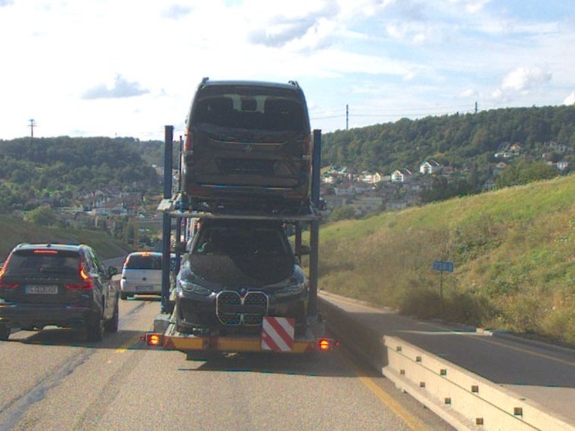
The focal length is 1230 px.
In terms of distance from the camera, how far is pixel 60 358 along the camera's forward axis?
17495mm

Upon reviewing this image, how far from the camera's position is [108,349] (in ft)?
63.4

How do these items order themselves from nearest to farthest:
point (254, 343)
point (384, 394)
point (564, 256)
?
point (384, 394)
point (254, 343)
point (564, 256)

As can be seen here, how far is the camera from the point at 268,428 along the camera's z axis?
10.9m

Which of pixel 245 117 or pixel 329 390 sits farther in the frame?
pixel 245 117

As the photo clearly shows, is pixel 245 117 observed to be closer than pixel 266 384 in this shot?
No

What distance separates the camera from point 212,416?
38.3 feet

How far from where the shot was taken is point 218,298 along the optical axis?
53.6 ft

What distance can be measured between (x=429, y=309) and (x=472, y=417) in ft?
76.5

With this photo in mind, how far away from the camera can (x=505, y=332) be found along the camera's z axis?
24886 millimetres

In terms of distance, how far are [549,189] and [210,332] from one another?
2195 inches

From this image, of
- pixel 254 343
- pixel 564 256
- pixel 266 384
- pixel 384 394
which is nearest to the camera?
pixel 384 394

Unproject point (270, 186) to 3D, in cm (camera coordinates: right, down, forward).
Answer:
(-24, -38, 1692)

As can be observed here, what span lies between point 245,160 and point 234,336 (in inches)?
102

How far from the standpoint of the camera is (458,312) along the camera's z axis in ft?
96.1

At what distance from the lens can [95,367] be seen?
16.5 metres

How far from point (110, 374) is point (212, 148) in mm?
3329

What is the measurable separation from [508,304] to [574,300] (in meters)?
1.60

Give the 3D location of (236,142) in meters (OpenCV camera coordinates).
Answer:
(-0.69, -0.95, 16.91)

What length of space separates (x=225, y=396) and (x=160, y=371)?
2.99 metres

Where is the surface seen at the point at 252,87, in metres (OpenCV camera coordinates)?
(-0.48, -1.67, 16.94)

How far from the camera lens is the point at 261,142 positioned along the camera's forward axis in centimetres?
1687

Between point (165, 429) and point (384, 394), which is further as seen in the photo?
point (384, 394)
